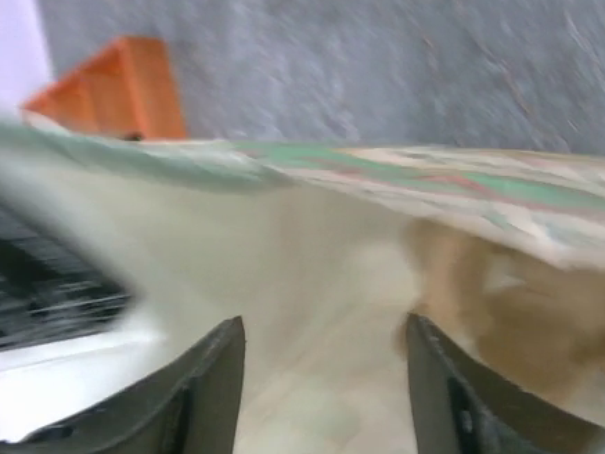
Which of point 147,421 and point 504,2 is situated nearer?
point 147,421

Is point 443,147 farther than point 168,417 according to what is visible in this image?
Yes

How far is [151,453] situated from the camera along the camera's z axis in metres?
0.070

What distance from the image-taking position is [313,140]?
0.467 meters

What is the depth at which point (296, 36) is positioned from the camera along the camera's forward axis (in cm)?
46.0

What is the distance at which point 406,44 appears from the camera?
396 millimetres

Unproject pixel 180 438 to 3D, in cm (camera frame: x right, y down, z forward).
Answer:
(-1.9, 3.2, 8.2)

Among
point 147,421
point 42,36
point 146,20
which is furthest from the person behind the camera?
point 42,36

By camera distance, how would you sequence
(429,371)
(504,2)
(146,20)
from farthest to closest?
(146,20)
(504,2)
(429,371)

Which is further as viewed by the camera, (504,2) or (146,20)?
(146,20)

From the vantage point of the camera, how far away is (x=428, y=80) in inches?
15.30

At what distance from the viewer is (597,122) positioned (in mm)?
321

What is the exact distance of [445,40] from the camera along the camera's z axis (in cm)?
37.6

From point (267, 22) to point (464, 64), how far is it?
7.38 inches

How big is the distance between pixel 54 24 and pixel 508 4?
0.582 m

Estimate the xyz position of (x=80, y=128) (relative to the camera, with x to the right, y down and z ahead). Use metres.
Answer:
(-0.266, -0.118, 0.675)

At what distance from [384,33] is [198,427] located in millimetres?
369

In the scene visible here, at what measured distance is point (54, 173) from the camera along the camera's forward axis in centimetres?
11.5

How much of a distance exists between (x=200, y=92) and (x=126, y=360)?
0.443 metres

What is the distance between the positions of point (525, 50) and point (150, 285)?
0.299 meters

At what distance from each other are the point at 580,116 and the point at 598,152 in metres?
0.025

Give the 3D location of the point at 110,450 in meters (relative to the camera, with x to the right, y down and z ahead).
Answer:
(-0.022, 0.026, 0.062)

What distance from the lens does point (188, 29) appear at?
545mm
